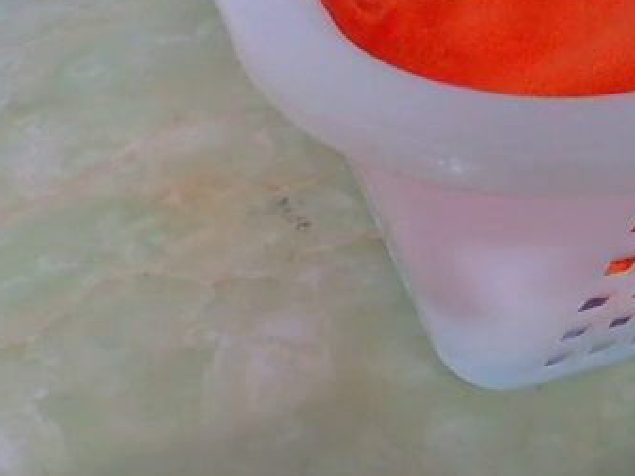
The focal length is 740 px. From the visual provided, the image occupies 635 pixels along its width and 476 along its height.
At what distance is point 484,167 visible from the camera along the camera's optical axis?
0.255 feet

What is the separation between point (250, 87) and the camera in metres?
0.282

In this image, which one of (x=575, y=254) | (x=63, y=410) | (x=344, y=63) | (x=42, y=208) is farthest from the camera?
(x=42, y=208)

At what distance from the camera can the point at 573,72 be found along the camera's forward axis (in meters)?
0.150

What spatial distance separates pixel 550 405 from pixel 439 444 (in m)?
0.029

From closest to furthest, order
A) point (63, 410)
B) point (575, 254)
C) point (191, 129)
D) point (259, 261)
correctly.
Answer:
1. point (575, 254)
2. point (63, 410)
3. point (259, 261)
4. point (191, 129)

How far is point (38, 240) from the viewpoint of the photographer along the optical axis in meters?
0.234

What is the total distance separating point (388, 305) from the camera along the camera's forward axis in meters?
0.200

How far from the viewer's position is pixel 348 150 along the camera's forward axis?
0.271 ft

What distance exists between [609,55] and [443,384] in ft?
0.278

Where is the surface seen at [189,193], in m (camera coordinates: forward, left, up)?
(0.242, 0.040, 0.014)

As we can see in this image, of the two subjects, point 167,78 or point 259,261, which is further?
point 167,78

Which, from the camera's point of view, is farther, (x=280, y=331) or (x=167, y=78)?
(x=167, y=78)

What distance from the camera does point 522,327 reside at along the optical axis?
14.1 centimetres

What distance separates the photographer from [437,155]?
0.079 metres

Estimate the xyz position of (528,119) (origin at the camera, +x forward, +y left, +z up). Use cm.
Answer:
(7.9, -2.3, 1.3)

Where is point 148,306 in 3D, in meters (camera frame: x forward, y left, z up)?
(0.209, 0.047, -0.020)

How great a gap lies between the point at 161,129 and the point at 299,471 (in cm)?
14.5

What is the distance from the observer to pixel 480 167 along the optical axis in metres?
0.078

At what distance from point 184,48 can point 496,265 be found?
0.716ft

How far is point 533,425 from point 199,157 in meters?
0.144

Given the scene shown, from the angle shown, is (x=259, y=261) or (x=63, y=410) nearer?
(x=63, y=410)

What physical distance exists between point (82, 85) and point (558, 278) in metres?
0.224
